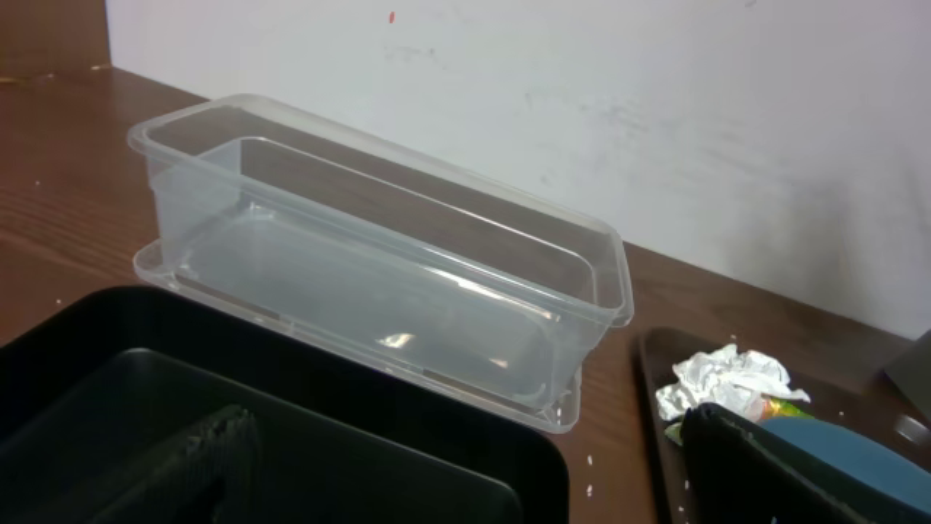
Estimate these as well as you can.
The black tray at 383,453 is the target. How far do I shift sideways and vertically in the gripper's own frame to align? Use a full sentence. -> The gripper should go 4.8 centimeters to the left and 14.3 centimeters down.
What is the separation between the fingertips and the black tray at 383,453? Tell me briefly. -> My estimate: 19.5 centimeters.
